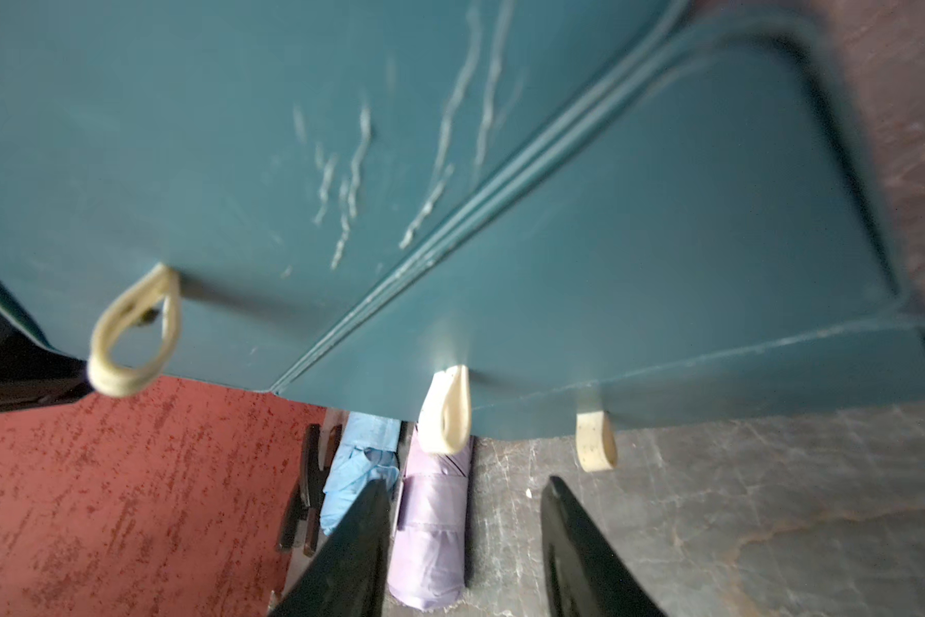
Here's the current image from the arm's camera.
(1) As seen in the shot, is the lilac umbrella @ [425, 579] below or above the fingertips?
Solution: Below.
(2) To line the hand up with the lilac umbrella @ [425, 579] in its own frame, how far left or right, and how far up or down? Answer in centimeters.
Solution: Left: 2.1 centimeters and down: 14.8 centimeters.
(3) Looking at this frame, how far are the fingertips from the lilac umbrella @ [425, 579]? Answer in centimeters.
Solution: 15.9 centimeters.
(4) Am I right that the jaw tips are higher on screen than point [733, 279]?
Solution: No.
